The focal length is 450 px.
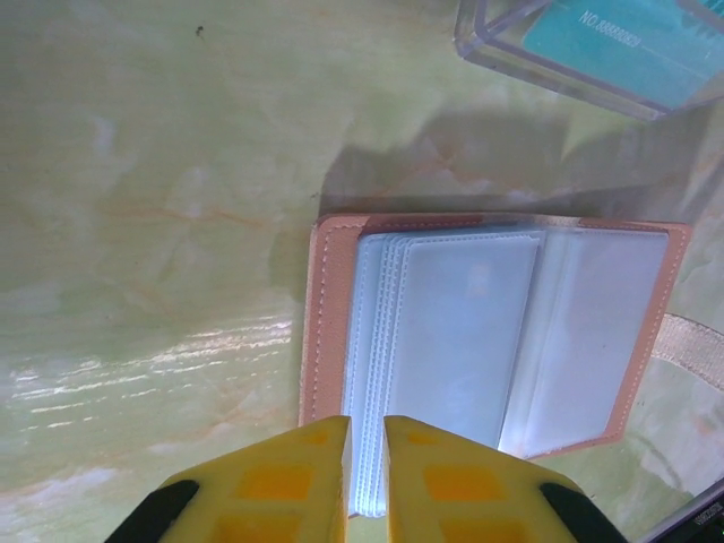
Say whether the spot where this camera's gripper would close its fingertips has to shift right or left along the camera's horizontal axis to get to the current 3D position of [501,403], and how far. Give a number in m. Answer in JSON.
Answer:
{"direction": "right", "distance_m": 0.049}

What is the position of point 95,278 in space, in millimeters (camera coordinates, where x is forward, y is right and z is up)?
(95, -58, -2)

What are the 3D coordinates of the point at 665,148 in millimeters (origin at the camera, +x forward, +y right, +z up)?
(187, 129, 52)

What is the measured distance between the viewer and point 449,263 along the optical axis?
12.7 centimetres

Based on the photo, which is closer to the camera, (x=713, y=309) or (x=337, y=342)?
(x=337, y=342)

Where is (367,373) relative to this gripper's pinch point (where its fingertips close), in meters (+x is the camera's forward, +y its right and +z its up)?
(0.033, 0.000, 0.000)

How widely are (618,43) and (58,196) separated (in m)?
0.154

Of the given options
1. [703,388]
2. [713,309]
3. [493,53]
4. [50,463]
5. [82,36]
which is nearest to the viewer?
[82,36]

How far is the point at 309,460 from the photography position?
7.0cm

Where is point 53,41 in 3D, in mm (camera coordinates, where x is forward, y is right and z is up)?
(80, -56, 42)

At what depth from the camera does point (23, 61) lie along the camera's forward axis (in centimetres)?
7.9

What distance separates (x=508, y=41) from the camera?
129 millimetres

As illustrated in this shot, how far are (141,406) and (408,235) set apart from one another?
0.264 feet

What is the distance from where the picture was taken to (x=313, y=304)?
118 mm

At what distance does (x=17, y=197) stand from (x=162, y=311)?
1.44 inches

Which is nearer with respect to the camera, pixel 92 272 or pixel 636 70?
pixel 92 272

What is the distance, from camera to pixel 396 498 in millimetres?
62

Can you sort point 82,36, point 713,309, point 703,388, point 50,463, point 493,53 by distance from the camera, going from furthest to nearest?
point 703,388 → point 713,309 → point 493,53 → point 50,463 → point 82,36

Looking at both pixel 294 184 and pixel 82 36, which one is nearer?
pixel 82 36

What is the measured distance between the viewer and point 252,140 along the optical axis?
4.05 inches

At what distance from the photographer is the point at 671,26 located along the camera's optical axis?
130mm

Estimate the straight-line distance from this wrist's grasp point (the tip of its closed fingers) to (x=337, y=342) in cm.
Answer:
3.2

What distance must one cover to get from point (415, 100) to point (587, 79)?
7.0cm

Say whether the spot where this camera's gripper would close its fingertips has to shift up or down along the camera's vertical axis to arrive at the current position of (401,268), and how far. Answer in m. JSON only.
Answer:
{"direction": "up", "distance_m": 0.030}

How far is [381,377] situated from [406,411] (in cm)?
1.7

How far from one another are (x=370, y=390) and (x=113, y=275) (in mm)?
75

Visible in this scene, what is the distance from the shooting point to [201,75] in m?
0.093
